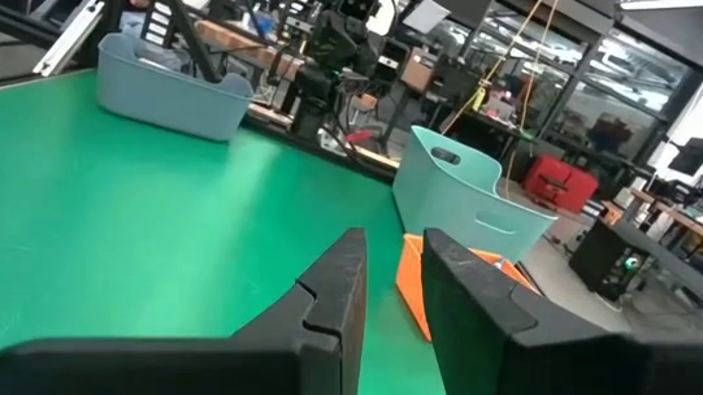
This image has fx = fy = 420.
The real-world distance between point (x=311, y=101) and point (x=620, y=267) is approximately 315 centimetres.
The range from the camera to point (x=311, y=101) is 73 centimetres.
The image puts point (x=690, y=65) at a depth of 377 centimetres.
